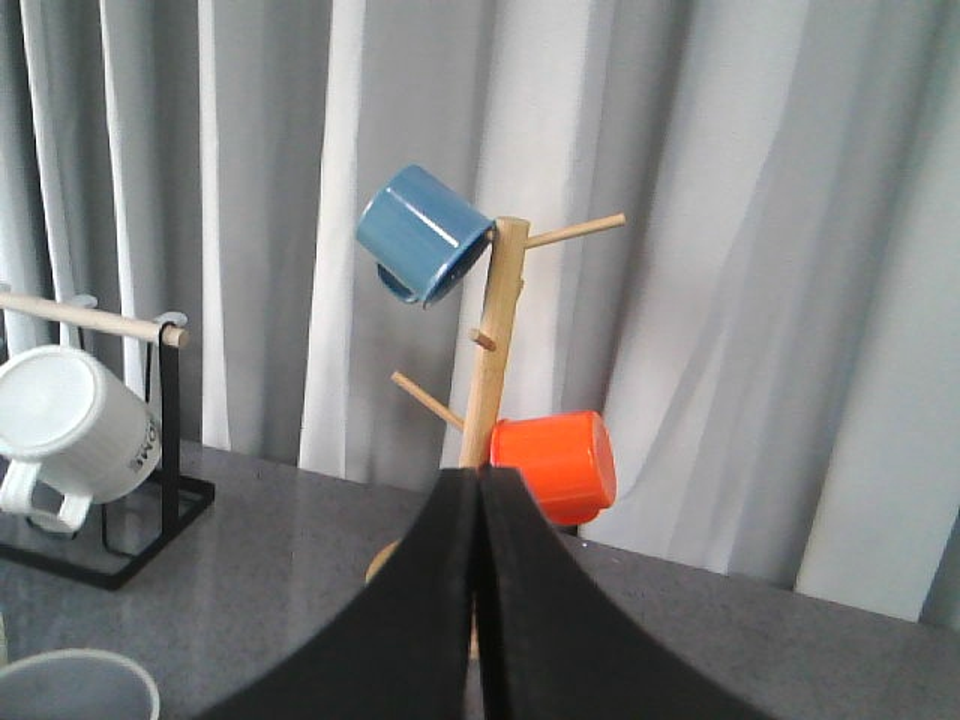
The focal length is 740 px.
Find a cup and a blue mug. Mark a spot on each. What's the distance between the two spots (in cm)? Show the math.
Cup: at (78, 434), depth ≈ 46.1 cm
Blue mug: at (425, 236), depth ≈ 45.4 cm
Difference across the image ≈ 24.7 cm
Depth difference = 46.1 - 45.4 = 0.7 cm
Total distance = sqrt(difference across the image^2 + depth difference^2) = sqrt(24.7^2 + 0.7^2) = 24.7 cm
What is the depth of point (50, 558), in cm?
52.8
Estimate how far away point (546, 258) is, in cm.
55.8
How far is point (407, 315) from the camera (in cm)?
65.0
